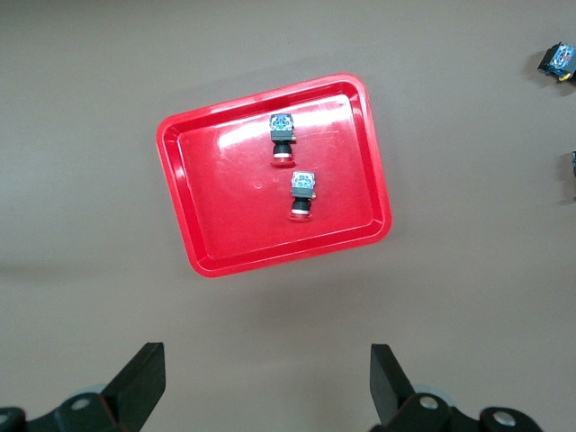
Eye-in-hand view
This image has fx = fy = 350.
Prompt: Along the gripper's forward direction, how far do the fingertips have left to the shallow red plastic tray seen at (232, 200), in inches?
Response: That'd be 16.5 in.

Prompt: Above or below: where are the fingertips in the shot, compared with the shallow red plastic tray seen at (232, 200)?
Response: The fingertips appear below the shallow red plastic tray seen at (232, 200) in the shot.

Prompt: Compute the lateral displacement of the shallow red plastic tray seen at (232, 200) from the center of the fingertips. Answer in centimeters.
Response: I'd say 8.6 cm left.

